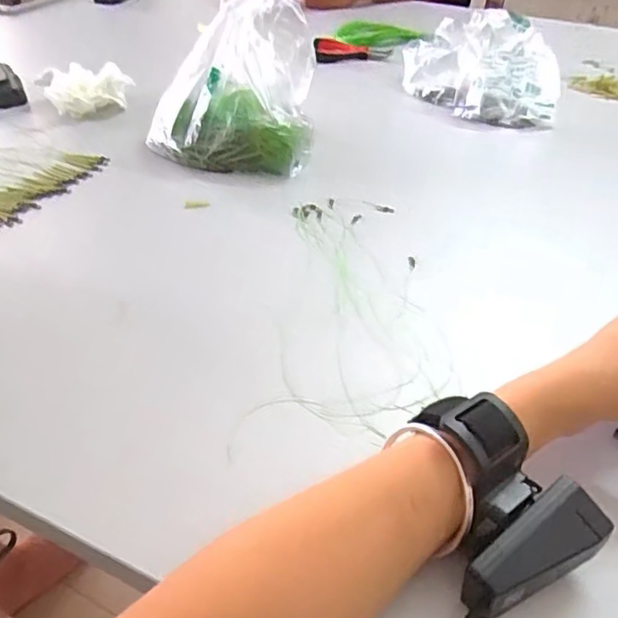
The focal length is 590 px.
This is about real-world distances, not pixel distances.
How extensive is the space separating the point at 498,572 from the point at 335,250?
295 millimetres

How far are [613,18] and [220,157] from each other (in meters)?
1.547

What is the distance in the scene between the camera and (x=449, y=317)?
1.382ft

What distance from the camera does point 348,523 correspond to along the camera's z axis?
0.231 metres

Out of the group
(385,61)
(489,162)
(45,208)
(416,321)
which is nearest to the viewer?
(416,321)

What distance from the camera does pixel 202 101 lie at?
0.576 meters

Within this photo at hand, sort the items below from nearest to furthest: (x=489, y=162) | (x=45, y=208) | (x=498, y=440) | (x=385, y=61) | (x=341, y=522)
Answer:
(x=341, y=522), (x=498, y=440), (x=45, y=208), (x=489, y=162), (x=385, y=61)

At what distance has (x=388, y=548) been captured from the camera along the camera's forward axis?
236 mm

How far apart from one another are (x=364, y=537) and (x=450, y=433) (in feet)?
0.207

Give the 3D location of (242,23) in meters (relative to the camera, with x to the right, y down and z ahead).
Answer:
(-0.064, -0.278, 0.591)

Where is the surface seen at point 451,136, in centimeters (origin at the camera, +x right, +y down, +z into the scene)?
(16.5, -19.8, 69.0)

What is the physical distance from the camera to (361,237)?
1.640 ft

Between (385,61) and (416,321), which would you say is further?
(385,61)

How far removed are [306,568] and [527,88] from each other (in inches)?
25.29

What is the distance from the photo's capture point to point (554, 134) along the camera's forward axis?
2.275ft

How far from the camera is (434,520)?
0.248 metres

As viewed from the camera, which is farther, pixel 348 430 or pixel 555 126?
pixel 555 126

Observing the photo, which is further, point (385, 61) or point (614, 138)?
point (385, 61)

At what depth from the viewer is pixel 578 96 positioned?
77.8cm

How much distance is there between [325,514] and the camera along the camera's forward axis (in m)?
0.229

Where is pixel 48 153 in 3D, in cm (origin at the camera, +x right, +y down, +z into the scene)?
(-26.4, -15.7, 60.7)

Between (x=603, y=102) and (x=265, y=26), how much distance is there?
440mm

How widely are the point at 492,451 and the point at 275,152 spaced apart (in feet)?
1.313
